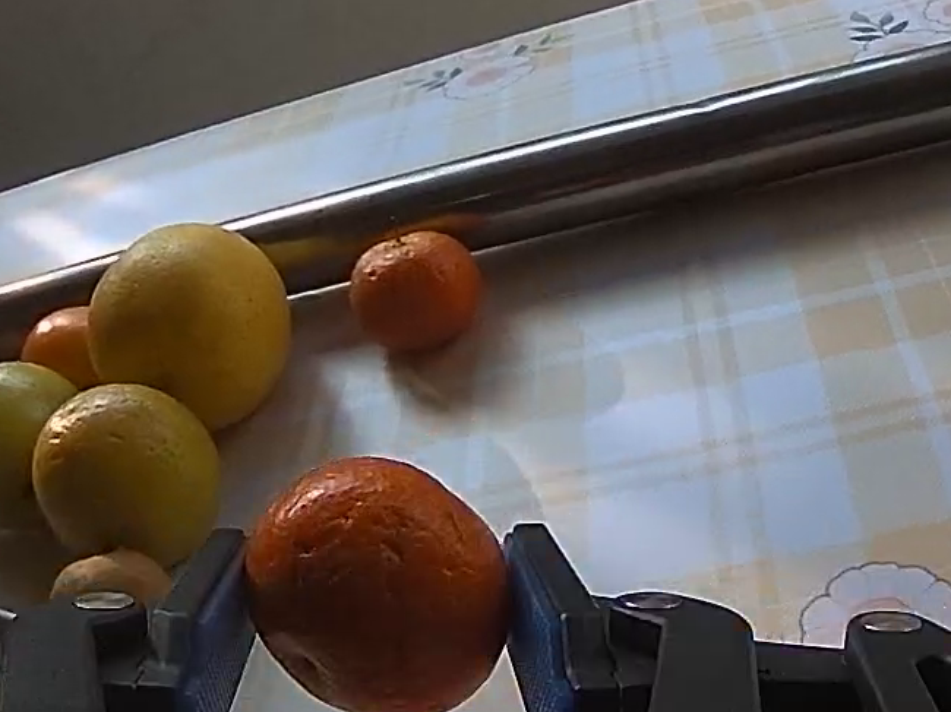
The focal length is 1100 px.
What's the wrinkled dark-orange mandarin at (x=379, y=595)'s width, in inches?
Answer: roughly 1.3 in
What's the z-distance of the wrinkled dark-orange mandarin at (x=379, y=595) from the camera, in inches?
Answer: roughly 4.7 in
